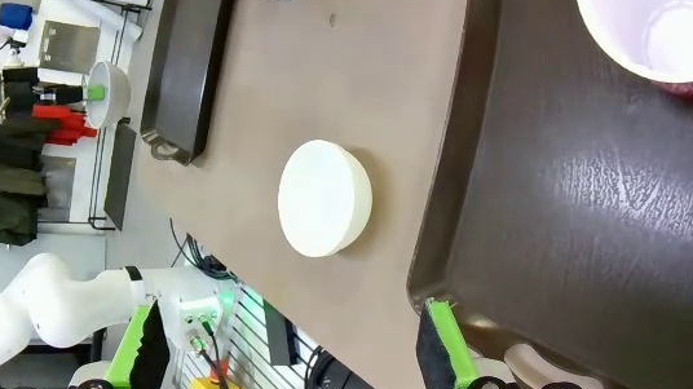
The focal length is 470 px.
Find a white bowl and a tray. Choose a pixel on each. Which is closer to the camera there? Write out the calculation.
White bowl: pixel (323, 186), depth: about 45.5 cm
Tray: pixel (189, 51), depth: about 81.1 cm
Compare the depths: 45.5 < 81.1
Answer: white bowl
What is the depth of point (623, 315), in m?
0.24
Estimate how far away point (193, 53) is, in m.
0.79
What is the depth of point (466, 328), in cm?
33.6
